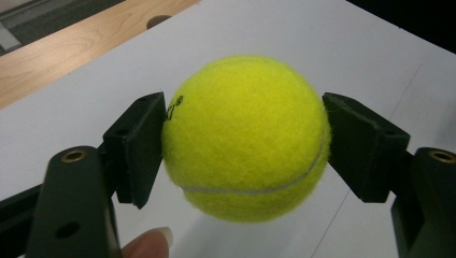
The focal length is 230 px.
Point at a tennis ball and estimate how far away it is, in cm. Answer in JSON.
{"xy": [244, 135], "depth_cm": 8.1}
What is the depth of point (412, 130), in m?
0.26
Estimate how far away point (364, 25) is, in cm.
35.5
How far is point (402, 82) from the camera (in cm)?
30.1
